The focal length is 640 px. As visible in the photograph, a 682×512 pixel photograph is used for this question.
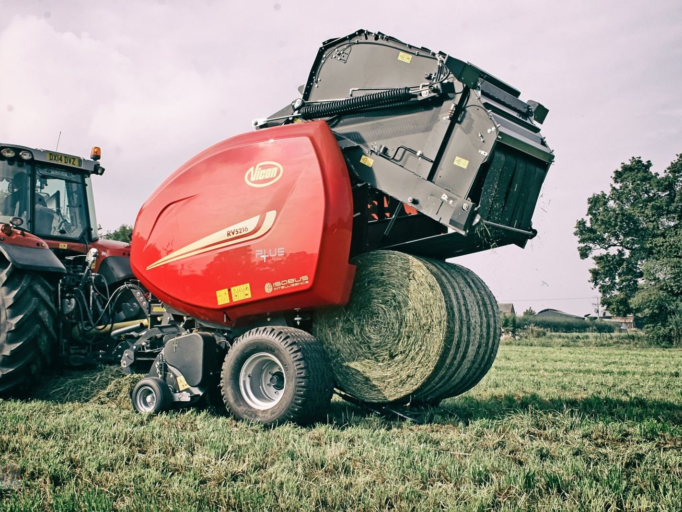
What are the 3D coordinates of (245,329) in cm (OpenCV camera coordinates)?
(-88, 68, 592)

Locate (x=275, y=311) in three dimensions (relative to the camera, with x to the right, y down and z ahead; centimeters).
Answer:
(-57, 49, 565)

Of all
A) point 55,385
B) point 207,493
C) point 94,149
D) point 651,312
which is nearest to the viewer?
point 207,493

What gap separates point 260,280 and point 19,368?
259 cm

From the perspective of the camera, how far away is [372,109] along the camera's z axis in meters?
5.82

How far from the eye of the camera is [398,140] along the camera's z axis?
5639 mm

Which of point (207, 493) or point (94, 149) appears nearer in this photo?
point (207, 493)

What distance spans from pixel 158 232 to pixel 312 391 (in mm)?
2312

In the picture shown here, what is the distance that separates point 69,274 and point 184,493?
4658 mm

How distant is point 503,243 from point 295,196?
2112 millimetres

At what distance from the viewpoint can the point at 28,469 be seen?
3479 mm

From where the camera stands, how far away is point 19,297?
6.08 metres

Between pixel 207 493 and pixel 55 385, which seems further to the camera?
pixel 55 385

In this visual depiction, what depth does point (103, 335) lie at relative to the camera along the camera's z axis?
6.90m

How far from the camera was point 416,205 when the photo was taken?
5.38m

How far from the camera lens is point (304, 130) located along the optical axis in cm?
563

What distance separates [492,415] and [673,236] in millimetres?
30125

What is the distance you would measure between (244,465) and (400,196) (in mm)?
2727

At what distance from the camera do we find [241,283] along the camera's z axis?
5.58m

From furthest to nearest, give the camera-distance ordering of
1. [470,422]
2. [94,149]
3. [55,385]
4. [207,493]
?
[94,149] → [55,385] → [470,422] → [207,493]

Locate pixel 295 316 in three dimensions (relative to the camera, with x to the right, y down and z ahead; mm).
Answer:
(-408, 541, 5745)

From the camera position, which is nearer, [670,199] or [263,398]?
[263,398]

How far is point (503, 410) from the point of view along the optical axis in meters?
6.01
